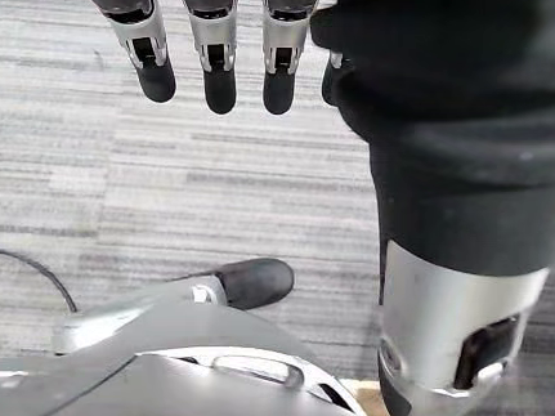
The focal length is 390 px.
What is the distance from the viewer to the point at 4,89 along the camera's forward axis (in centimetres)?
58.5

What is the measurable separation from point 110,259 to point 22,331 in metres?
0.14

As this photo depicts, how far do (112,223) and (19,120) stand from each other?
8.75 inches

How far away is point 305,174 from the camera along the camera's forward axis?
59.9cm

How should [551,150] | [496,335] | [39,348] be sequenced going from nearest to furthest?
[551,150]
[496,335]
[39,348]

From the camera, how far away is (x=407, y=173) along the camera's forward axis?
66 mm

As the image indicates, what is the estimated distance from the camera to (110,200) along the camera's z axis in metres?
0.56

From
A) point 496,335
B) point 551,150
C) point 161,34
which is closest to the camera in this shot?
point 551,150

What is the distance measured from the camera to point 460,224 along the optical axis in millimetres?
65

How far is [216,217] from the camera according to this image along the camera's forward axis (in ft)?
1.87

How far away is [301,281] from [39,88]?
50.5 centimetres

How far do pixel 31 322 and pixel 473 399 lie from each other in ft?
1.90

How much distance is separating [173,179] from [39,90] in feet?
0.85

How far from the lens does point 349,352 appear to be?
1.770 feet

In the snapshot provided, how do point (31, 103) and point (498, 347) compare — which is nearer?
point (498, 347)

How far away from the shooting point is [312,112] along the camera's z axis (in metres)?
0.62

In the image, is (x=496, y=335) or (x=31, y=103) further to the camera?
(x=31, y=103)

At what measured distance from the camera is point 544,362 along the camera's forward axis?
0.57 meters

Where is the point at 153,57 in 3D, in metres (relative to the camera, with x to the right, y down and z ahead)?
(-0.052, -0.063, 0.159)

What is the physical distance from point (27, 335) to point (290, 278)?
36.4 cm

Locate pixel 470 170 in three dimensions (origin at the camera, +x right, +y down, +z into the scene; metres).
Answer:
(0.028, -0.006, 0.059)

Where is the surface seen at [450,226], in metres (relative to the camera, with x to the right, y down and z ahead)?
(0.029, 0.003, 0.066)

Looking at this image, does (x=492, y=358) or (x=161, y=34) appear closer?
(x=492, y=358)
